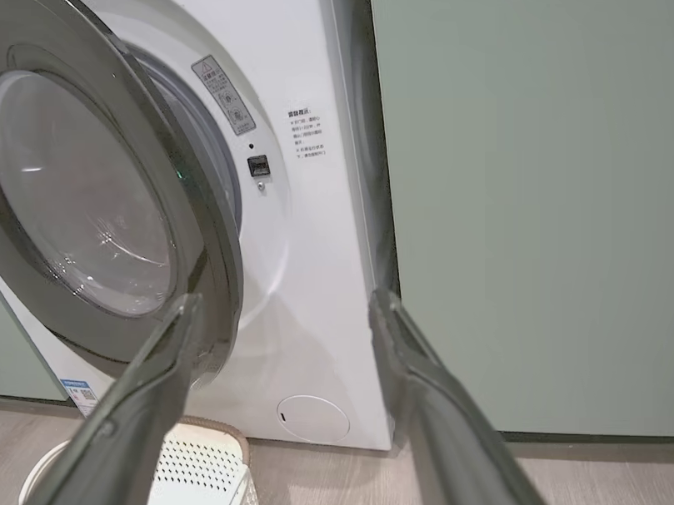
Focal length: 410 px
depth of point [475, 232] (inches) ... 17.0
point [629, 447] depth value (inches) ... 24.8
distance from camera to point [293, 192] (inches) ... 16.8
